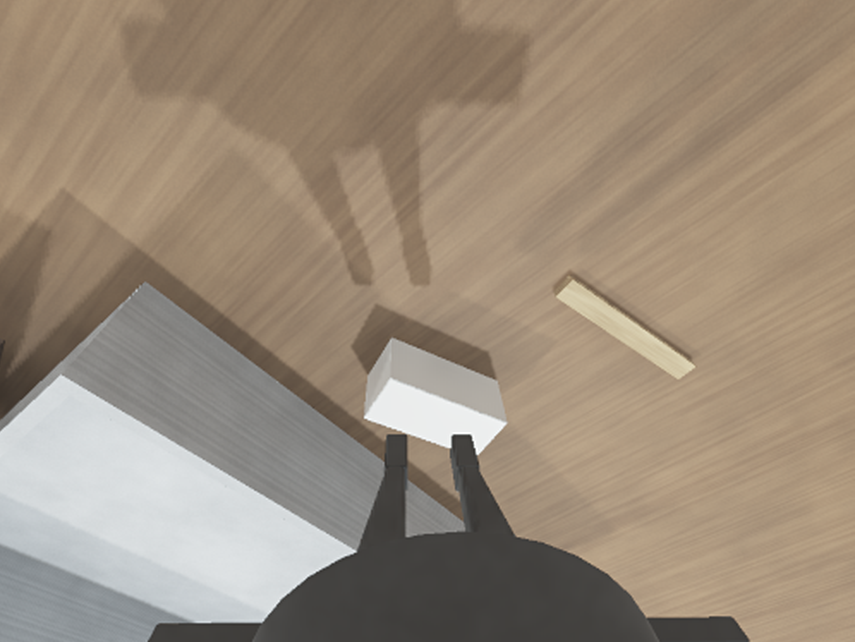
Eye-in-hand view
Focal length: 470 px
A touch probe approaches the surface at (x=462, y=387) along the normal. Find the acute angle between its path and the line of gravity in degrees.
90 deg
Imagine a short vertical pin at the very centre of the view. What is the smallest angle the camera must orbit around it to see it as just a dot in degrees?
35 deg
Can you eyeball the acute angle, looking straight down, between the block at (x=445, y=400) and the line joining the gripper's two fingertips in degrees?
27 deg
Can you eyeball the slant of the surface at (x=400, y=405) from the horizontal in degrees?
0 deg
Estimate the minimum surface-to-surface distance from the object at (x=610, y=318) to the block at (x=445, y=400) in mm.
52 mm
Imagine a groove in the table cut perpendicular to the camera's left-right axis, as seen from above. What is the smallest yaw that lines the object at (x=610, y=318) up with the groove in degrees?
51 deg
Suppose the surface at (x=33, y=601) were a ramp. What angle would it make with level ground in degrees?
90 deg
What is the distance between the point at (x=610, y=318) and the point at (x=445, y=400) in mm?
80 mm
